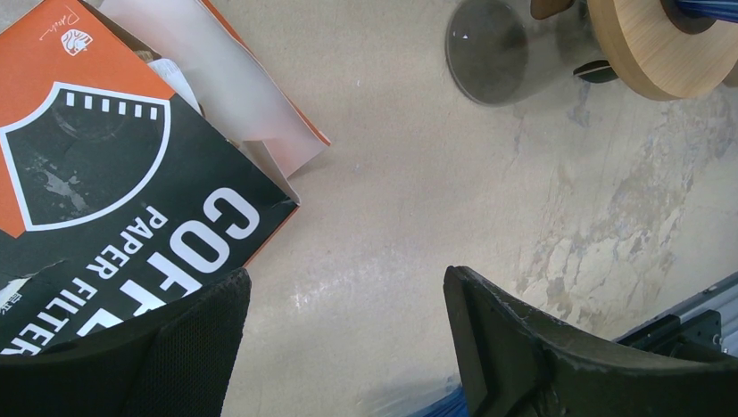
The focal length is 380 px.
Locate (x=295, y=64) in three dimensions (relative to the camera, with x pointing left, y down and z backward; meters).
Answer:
(0.047, -0.092, -0.247)

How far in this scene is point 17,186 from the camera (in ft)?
0.503

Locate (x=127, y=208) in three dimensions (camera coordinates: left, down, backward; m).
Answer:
(0.108, 0.000, -0.171)

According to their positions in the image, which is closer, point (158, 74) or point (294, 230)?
point (158, 74)

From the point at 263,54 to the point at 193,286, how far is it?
0.474 ft

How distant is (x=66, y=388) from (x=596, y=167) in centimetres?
42.2

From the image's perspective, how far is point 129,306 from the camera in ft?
0.578

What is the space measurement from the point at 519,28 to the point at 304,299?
0.916 feet

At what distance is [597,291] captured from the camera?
39.2cm

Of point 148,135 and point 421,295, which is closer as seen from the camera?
point 148,135

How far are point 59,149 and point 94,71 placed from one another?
3.5cm

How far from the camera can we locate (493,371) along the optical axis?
9.6 centimetres

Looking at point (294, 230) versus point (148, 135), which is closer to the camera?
point (148, 135)

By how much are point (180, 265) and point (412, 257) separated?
168 mm

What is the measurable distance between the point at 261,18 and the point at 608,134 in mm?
338

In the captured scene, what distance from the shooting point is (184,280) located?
0.606 feet

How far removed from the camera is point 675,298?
1.483 ft

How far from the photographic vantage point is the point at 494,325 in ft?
0.314

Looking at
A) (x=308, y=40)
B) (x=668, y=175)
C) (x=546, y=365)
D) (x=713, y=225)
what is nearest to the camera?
(x=546, y=365)

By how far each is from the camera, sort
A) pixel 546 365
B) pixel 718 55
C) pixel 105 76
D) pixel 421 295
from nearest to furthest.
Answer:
pixel 546 365
pixel 105 76
pixel 718 55
pixel 421 295

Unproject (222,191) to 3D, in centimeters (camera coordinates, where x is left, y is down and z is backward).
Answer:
(7.1, -0.8, -18.7)

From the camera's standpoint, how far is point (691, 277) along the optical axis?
463 millimetres

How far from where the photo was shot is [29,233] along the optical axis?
15.6 cm
